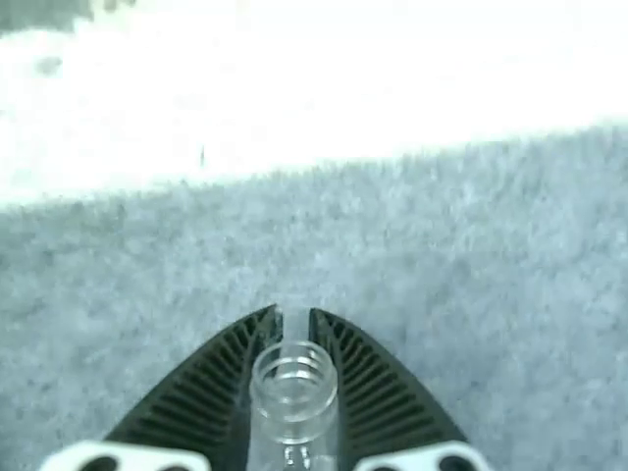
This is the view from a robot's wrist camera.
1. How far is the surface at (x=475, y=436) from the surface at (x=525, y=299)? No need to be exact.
Approx. 5 cm
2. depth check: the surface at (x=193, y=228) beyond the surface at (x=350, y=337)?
Yes
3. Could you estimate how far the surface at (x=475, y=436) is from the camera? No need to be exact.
Approx. 16 cm
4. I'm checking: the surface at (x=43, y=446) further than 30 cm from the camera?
No
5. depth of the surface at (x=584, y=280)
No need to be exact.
Approx. 15 cm
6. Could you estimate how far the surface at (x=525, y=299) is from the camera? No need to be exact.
Approx. 15 cm
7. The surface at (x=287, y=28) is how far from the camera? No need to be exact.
Approx. 13 cm
